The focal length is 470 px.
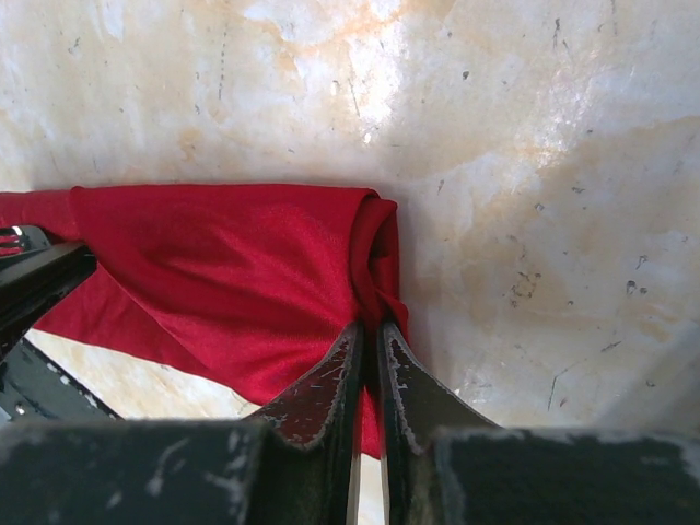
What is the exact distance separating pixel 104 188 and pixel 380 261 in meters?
0.140

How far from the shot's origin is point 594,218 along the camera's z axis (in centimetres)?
10.9

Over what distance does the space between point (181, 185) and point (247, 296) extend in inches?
2.07

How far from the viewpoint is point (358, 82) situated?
13.4cm

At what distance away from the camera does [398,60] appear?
0.408 ft

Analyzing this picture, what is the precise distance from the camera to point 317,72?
0.140m

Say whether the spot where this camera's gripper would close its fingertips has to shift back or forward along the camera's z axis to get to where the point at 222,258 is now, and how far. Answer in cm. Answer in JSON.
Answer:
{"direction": "forward", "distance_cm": 2.9}

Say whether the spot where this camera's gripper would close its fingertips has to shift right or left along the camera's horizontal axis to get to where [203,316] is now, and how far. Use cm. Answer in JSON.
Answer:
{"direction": "left", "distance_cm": 6.3}

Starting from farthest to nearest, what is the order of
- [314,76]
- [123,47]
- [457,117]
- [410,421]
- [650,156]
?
[123,47] > [314,76] > [457,117] > [650,156] > [410,421]

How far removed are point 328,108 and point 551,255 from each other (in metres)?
0.077

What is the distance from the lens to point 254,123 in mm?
162

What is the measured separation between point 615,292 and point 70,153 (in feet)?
0.805

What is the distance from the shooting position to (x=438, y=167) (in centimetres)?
12.8

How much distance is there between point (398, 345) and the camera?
4.65 inches

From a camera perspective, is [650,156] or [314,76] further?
[314,76]

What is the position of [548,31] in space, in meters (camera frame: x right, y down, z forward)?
(0.044, -0.051, 0.101)

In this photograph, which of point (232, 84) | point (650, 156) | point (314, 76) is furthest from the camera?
point (232, 84)

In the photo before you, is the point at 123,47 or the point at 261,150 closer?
the point at 261,150

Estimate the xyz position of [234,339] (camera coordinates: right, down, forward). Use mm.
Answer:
(-43, 29, 181)

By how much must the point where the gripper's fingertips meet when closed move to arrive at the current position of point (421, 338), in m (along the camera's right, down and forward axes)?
(0.016, 0.003, 0.003)

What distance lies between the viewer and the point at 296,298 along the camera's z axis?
0.165m

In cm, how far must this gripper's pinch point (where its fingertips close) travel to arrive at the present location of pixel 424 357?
2.1

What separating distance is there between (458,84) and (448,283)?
0.055 metres

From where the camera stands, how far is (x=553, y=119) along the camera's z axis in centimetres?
10.7

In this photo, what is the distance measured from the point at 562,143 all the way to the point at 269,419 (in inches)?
3.46

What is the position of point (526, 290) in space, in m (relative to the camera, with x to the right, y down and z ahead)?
(0.048, 0.008, 0.125)

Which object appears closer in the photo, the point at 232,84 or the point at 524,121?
the point at 524,121
